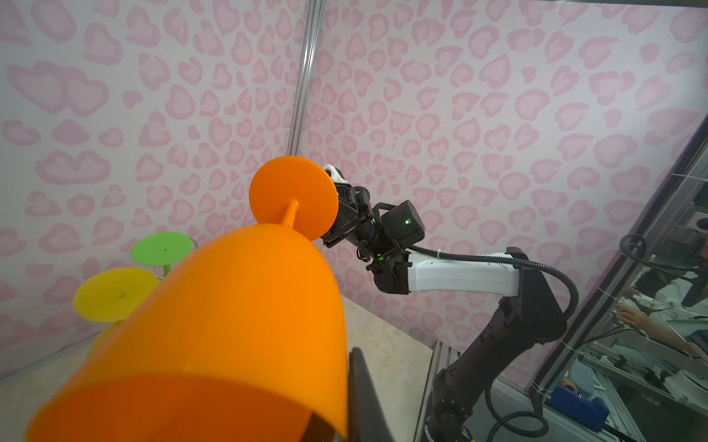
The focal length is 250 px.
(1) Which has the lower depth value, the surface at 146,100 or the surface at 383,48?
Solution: the surface at 146,100
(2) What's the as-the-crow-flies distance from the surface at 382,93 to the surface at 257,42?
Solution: approximately 15.5 inches
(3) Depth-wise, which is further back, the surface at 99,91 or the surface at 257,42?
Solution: the surface at 257,42
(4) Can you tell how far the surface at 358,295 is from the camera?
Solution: approximately 38.8 inches
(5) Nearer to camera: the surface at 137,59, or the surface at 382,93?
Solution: the surface at 137,59
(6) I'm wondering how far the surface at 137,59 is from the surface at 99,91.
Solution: approximately 3.8 inches
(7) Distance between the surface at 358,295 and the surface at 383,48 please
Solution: approximately 32.0 inches
